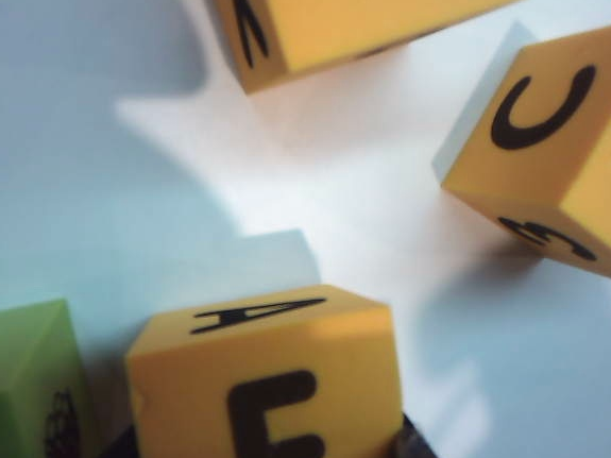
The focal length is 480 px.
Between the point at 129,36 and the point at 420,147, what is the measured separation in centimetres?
8.5

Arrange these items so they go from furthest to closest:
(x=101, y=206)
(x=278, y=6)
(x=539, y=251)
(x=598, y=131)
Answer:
(x=539, y=251) → (x=101, y=206) → (x=598, y=131) → (x=278, y=6)

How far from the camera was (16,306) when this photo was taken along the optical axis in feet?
0.412

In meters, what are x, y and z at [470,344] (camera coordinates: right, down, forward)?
(0.057, 0.040, 0.165)

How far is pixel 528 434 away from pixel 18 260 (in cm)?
18.0

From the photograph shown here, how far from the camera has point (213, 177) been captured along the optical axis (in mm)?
132

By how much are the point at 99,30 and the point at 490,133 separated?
10.8 cm

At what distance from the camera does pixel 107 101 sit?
12.2 cm

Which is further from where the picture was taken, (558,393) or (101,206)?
(558,393)

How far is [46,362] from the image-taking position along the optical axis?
0.331ft

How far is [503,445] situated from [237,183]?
13.9 cm

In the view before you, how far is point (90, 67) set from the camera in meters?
0.120

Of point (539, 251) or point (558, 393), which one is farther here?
point (558, 393)

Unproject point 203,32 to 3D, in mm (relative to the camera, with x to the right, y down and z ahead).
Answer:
(-26, -50, 125)

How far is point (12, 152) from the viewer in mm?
119

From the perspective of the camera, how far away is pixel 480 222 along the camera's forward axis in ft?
0.517

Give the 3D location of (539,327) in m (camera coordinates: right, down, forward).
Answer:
(0.085, 0.036, 0.172)

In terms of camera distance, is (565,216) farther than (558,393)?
No

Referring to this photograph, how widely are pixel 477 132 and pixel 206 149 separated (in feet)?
0.268

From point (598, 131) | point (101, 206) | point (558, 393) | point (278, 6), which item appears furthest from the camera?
point (558, 393)

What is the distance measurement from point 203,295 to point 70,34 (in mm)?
73

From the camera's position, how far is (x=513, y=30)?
14.8 centimetres

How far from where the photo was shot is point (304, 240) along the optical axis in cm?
14.3
